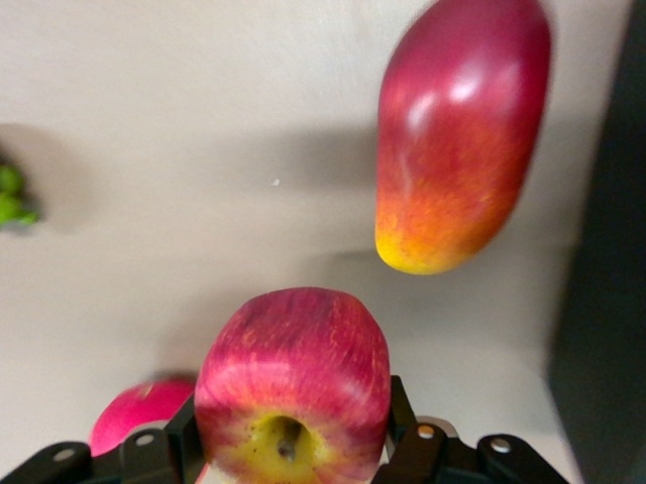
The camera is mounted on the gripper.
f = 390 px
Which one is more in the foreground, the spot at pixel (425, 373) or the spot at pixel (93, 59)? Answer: The spot at pixel (93, 59) sits closer.
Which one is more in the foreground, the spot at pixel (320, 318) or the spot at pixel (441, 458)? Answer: The spot at pixel (441, 458) sits closer.
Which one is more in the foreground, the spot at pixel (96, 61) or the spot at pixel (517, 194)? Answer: The spot at pixel (517, 194) sits closer.
